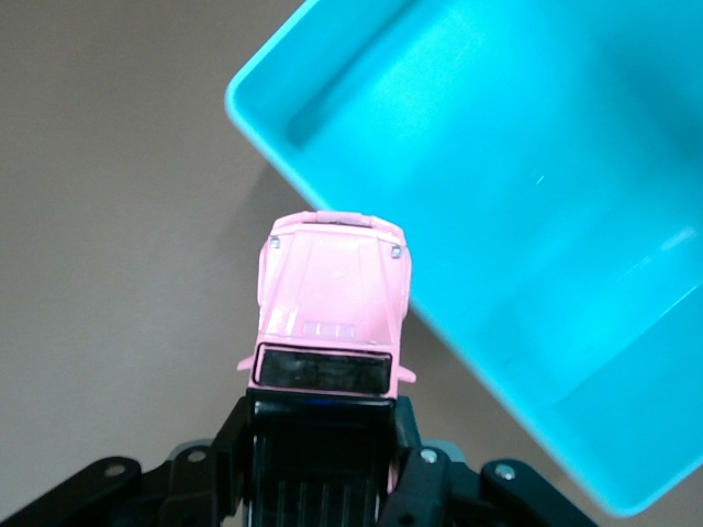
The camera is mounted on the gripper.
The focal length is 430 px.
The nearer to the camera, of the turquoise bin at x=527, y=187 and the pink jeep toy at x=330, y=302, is the pink jeep toy.
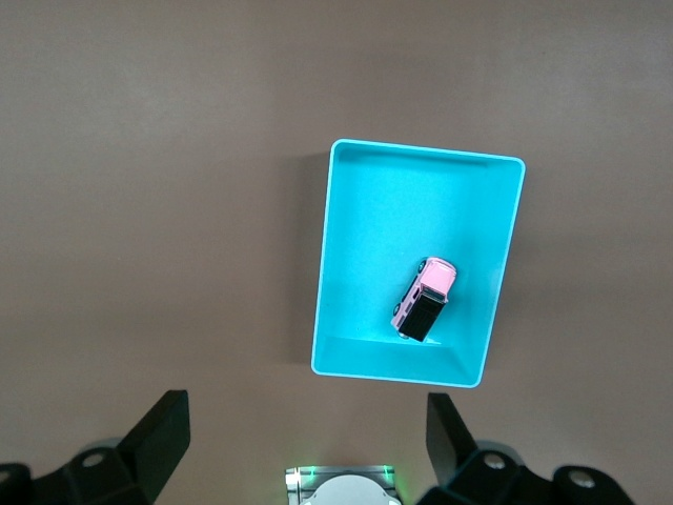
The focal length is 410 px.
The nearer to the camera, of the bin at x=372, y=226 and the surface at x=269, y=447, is the bin at x=372, y=226.
